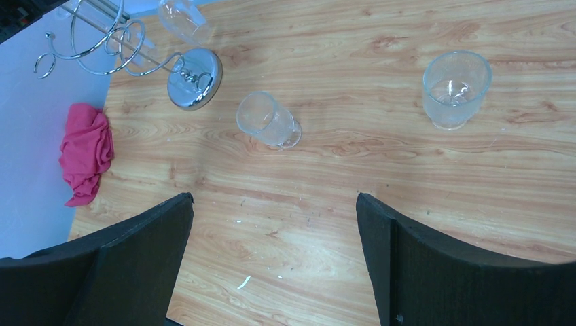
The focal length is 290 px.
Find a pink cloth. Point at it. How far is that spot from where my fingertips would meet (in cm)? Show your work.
Where the fingertips would meet: pixel (273, 199), depth ≈ 14.9 cm
Pink cloth: pixel (87, 147), depth ≈ 73.3 cm
Ahead = object depth - fingertip depth = 73.3 - 14.9 = 58.4 cm
Right of the fingertips ≈ -49.5 cm
Down from the fingertips ≈ -5.4 cm
Distance = sqrt(ahead^2 + right^2 + down^2) = sqrt(58.4^2 + (-49.5)^2 + (-5.4)^2) = 76.7 cm
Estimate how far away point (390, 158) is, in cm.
44.7
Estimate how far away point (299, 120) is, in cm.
53.0
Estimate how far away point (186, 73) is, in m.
0.643
